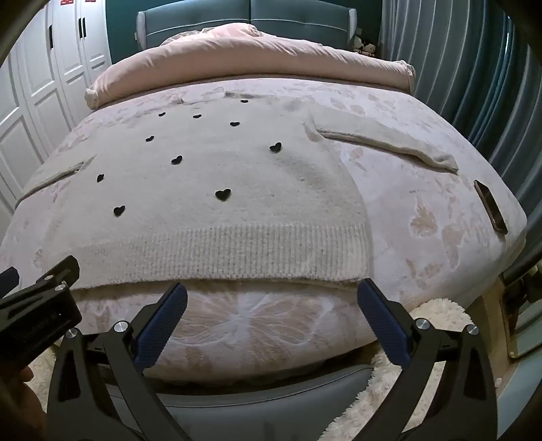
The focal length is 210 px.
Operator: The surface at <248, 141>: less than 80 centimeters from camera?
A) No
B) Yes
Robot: B
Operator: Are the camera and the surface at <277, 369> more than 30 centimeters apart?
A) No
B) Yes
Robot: A
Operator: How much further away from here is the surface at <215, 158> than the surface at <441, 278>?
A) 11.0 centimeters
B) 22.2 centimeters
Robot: A
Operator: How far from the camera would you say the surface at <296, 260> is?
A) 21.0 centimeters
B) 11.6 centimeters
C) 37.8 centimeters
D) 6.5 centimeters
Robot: A
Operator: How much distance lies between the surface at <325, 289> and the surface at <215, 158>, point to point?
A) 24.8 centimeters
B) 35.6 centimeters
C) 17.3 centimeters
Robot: A
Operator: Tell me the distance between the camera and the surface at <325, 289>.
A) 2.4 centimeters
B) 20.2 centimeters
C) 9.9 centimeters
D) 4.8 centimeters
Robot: B
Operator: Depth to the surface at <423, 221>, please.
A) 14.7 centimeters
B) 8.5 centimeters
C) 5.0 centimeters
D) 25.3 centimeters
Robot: D
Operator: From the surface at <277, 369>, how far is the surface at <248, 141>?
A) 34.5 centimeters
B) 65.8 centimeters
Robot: A
